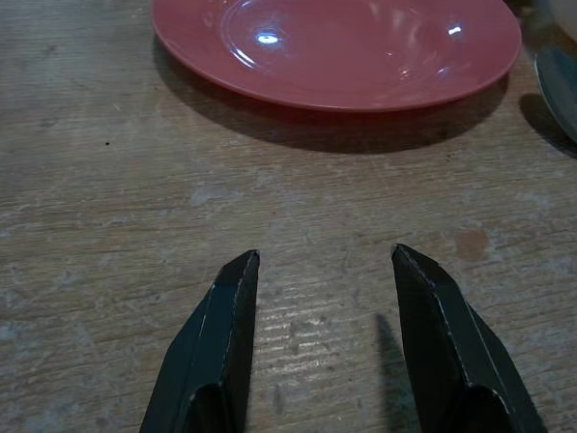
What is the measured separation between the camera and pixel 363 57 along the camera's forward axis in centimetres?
21.0

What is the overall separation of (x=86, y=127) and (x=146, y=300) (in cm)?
9.4

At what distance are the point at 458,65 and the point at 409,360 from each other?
15.6cm

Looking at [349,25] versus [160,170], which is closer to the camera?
[160,170]

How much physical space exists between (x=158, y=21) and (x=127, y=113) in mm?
48

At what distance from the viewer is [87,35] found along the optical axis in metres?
0.22

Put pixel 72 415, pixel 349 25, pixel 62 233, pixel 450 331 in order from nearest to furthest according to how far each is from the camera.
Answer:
1. pixel 450 331
2. pixel 72 415
3. pixel 62 233
4. pixel 349 25

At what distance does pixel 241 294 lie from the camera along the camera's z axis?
8.6 cm

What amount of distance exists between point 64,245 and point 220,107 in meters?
0.09

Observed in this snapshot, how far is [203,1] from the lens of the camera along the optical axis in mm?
217

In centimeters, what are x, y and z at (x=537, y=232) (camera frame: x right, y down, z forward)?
(9.4, 0.6, 14.6)

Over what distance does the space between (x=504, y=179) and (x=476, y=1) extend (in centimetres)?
12.6

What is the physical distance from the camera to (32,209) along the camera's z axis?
0.472 ft

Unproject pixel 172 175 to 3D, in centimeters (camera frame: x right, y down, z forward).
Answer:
(-4.6, -1.6, 15.7)

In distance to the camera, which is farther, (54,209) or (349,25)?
(349,25)

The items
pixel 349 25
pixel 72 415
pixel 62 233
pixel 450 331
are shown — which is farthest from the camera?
pixel 349 25

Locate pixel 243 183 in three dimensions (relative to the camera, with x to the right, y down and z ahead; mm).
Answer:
(-18, -13, 156)

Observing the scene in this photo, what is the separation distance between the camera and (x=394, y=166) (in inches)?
6.48

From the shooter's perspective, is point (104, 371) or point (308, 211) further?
point (308, 211)

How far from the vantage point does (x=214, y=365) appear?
0.224 ft

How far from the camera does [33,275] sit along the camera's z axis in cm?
12.7

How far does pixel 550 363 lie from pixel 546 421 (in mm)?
17

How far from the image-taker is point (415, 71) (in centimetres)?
20.0
